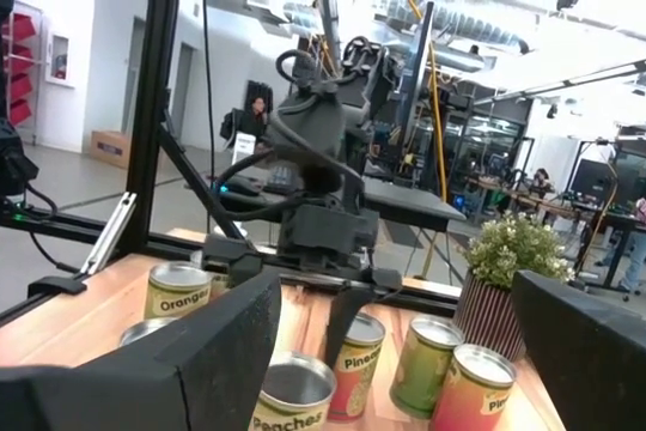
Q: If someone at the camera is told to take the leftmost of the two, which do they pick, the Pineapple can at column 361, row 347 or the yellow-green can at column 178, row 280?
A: The yellow-green can
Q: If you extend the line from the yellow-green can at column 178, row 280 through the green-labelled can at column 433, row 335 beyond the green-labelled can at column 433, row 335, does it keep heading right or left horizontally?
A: Right
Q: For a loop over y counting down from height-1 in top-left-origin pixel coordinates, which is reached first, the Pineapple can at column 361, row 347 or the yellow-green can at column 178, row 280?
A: The Pineapple can
